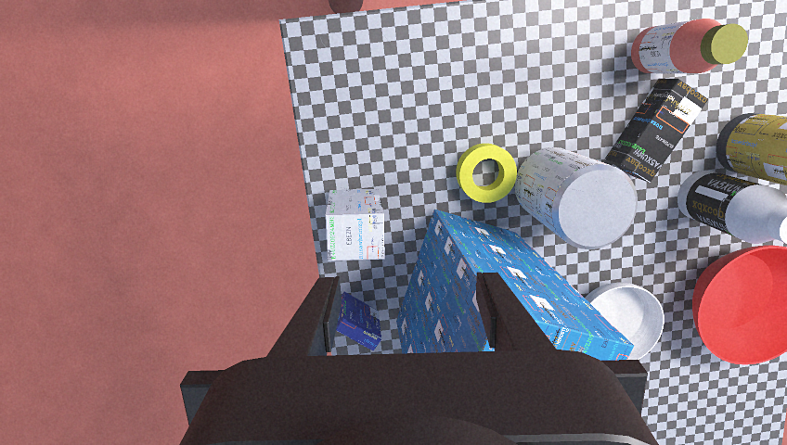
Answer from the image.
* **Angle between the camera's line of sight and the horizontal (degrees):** 73°
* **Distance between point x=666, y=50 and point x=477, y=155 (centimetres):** 18 cm
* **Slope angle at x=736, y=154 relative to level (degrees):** 90°
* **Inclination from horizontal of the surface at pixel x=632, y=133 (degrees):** 90°
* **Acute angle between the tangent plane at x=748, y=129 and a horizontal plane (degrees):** 90°
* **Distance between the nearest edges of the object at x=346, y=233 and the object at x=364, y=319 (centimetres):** 7 cm
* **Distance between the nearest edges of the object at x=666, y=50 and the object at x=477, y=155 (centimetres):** 15 cm
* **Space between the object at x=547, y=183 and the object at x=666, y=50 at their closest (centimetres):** 10 cm
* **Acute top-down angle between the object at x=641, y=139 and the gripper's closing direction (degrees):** 58°
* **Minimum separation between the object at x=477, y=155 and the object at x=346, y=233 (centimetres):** 8 cm
